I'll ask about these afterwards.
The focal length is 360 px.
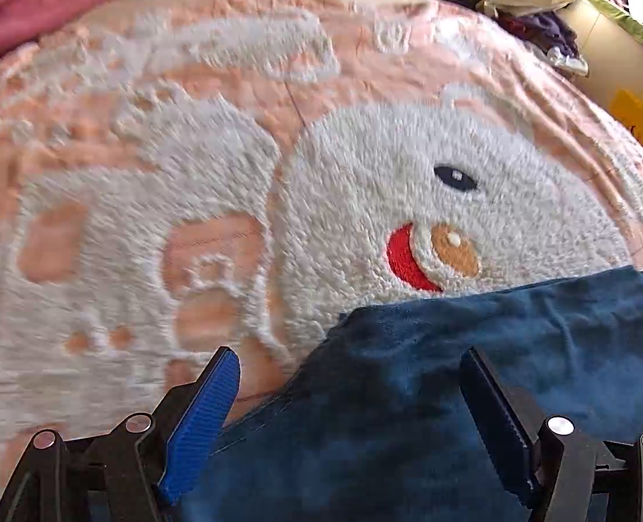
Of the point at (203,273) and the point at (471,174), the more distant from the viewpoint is the point at (471,174).
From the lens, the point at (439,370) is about 0.117 m away.
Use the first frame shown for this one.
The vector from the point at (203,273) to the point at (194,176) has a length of 0.063 m.
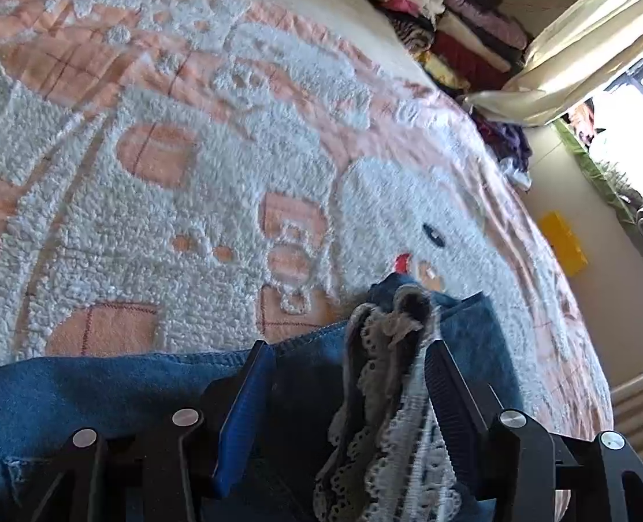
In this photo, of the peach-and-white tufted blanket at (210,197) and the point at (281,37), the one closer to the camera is the peach-and-white tufted blanket at (210,197).
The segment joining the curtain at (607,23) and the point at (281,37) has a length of 1.853 m.
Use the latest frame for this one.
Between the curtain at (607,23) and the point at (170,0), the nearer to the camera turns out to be the point at (170,0).
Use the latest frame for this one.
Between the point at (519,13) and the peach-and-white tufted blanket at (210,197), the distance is 2.430 m.
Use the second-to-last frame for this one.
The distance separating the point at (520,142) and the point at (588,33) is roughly 1.674 m.
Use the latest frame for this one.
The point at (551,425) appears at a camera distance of 0.262 m.
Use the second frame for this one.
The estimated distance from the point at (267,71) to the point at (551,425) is 0.430 m.
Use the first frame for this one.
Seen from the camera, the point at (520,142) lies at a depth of 0.256 m.
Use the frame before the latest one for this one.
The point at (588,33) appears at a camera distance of 1.064 m.
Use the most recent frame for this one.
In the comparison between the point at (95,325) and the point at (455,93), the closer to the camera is the point at (95,325).
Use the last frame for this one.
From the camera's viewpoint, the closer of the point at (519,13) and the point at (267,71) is the point at (267,71).
